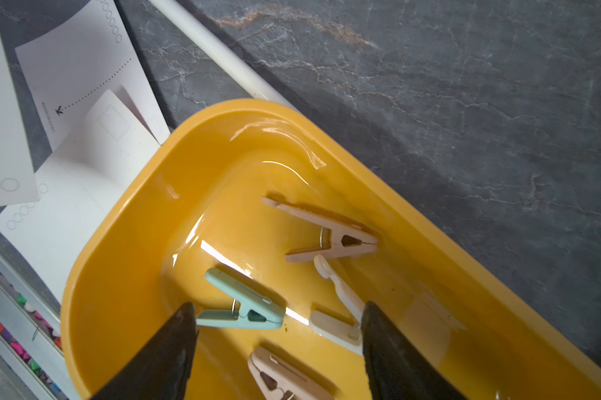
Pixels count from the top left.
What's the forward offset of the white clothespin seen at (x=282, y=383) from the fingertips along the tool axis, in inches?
Around 0.7 in.
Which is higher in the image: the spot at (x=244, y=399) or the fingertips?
The fingertips.
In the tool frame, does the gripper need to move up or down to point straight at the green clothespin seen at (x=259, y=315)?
Down.
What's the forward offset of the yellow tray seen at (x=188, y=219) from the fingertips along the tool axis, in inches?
Around 3.1 in.
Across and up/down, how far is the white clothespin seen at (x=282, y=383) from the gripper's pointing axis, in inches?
0.1 in right / 3.3 in down.
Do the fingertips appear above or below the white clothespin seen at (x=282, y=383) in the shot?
Above.
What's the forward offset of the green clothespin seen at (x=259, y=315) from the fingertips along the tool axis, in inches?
Around 1.7 in.
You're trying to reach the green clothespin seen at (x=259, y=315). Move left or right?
Left.
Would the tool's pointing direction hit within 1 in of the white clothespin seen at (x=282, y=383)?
No.
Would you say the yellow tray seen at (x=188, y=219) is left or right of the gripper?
Left.
